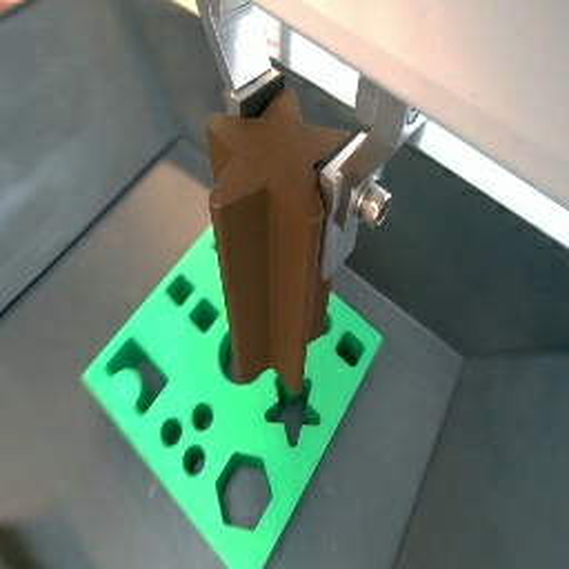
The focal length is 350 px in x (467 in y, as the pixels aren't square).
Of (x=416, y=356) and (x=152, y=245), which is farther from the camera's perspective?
(x=152, y=245)

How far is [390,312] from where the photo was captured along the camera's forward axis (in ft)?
1.498

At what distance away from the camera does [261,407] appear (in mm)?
352

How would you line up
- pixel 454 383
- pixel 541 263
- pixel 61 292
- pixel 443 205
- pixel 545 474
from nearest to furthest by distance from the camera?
pixel 545 474, pixel 541 263, pixel 443 205, pixel 454 383, pixel 61 292

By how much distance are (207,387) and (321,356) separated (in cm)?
12.2

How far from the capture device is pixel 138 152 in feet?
1.747

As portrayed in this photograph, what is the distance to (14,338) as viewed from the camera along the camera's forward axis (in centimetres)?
42.4

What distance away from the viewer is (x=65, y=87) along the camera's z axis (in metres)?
0.476

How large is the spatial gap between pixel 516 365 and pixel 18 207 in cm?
61.9

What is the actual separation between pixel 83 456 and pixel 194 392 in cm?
14.0

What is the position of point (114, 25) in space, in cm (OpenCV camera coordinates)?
(-24.4, -29.0, 51.2)

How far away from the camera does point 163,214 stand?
0.508m

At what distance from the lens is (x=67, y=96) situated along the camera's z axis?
18.78 inches

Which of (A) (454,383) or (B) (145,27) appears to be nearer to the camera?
(A) (454,383)

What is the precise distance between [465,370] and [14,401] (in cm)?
53.5

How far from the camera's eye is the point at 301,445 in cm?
33.8

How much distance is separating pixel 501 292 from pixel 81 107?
1.854ft

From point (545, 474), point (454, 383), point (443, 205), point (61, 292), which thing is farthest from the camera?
point (61, 292)

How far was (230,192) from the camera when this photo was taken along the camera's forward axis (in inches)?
4.48

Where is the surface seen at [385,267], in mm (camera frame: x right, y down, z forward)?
(140, -16, 450)

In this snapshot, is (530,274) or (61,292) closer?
(530,274)

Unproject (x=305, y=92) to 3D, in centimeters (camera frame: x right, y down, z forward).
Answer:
(3.3, -17.4, 41.7)

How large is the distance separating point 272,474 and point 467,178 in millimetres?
291
